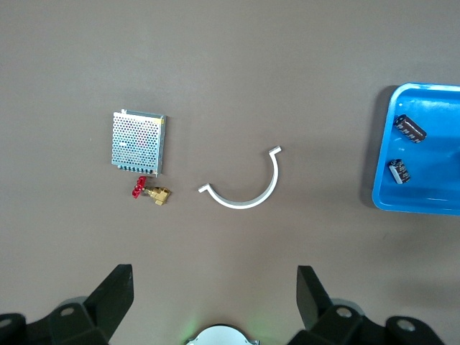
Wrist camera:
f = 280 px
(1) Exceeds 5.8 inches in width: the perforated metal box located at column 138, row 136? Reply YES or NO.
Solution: NO
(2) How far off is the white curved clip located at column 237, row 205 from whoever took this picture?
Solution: 24.4 inches
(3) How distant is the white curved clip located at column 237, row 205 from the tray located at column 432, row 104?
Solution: 18.0 inches
